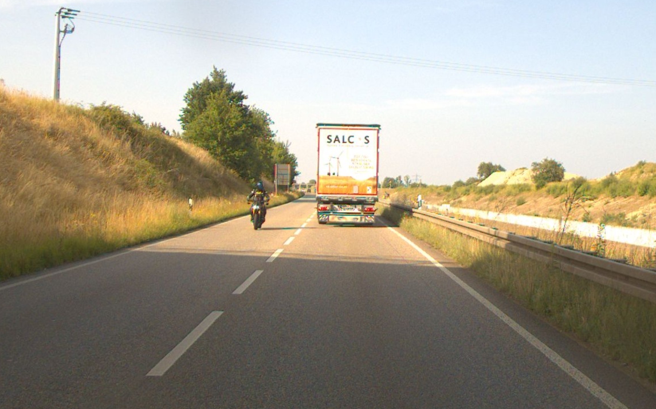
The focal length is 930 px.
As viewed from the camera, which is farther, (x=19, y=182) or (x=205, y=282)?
(x=19, y=182)

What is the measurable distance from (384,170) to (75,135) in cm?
1876

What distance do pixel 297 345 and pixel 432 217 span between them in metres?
23.2

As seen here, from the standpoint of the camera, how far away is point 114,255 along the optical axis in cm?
2204

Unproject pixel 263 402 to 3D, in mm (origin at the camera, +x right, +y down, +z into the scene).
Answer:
(-469, 1371, 6774)

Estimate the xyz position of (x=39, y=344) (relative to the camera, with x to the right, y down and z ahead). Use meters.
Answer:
(-2.83, 1.32, 9.30)

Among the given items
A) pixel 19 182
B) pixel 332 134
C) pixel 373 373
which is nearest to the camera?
pixel 373 373

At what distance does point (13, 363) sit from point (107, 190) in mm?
32430

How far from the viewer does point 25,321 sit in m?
10.9

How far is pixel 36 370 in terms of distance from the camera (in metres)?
7.94

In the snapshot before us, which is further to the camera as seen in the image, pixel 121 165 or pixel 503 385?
pixel 121 165

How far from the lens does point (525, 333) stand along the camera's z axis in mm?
10111

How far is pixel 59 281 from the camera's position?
15.5 metres

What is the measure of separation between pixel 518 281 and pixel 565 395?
6876 mm

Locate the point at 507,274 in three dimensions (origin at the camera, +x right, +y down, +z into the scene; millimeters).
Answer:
(2873, 1070, 14678)

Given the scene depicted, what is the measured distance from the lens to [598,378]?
7.67m

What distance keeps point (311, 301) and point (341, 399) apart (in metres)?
6.02

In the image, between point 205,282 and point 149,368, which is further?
point 205,282

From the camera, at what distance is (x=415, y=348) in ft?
29.9

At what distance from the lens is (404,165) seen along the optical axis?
37036 mm

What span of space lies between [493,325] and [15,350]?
5193 millimetres

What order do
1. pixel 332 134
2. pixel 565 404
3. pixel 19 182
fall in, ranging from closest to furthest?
pixel 565 404, pixel 19 182, pixel 332 134

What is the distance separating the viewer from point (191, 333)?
32.3ft
